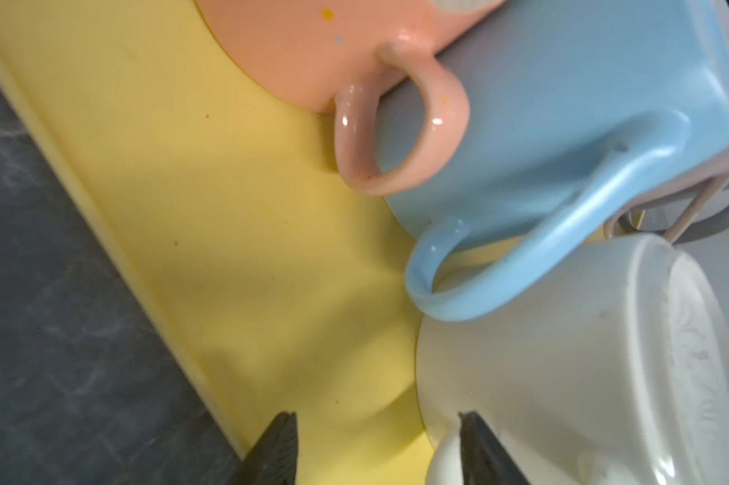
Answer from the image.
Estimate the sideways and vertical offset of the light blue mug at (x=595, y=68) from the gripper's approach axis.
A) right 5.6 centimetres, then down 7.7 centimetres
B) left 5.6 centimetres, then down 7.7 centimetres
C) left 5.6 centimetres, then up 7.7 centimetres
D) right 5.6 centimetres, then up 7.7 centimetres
D
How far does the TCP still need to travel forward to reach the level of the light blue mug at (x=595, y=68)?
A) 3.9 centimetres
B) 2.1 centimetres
A
